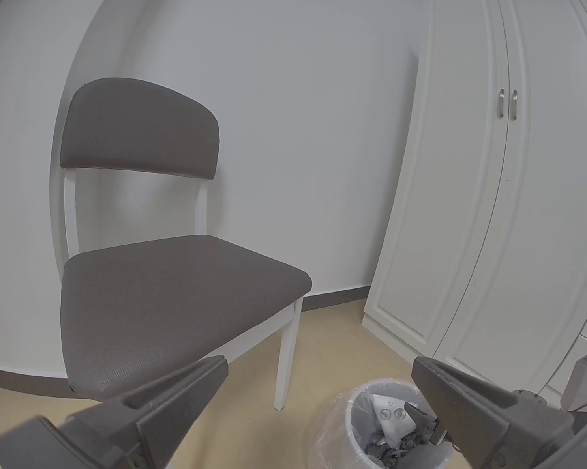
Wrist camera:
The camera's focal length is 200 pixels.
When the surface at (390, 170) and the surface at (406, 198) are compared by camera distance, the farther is the surface at (390, 170).
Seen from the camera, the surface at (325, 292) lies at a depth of 104.4cm.
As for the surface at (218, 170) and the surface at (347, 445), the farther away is the surface at (218, 170).
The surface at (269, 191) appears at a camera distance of 77.2cm.
